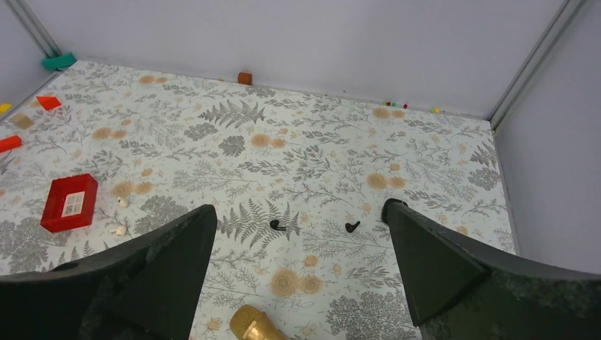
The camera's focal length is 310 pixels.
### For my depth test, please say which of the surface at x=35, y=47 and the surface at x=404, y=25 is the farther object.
surface at x=35, y=47

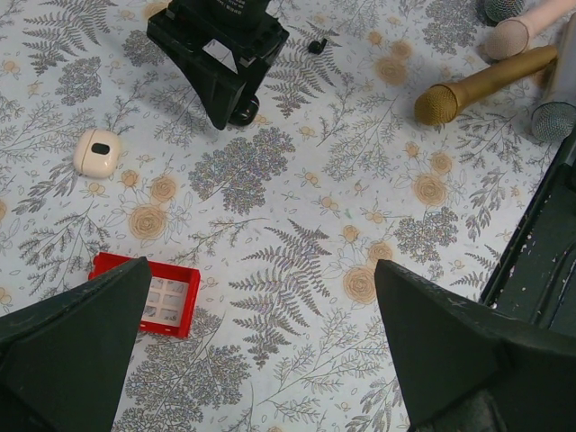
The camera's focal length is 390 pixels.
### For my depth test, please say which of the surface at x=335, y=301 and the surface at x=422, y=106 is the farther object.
surface at x=422, y=106

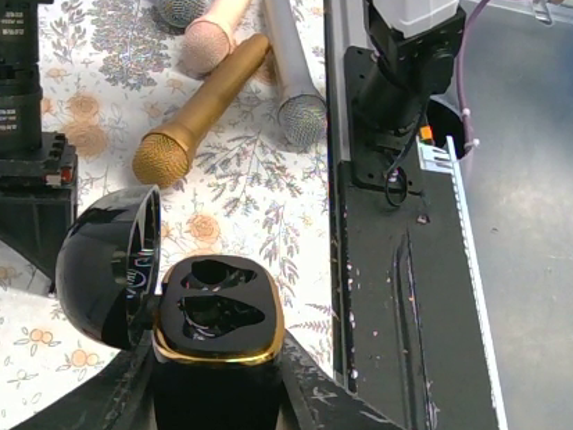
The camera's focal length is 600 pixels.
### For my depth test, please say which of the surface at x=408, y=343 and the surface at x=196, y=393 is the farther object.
surface at x=408, y=343

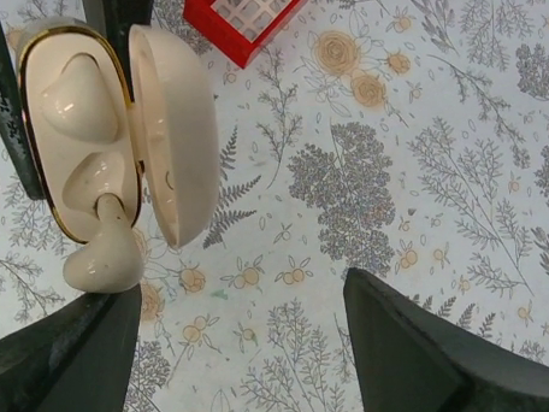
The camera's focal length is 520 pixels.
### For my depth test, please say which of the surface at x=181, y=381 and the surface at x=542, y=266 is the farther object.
surface at x=542, y=266

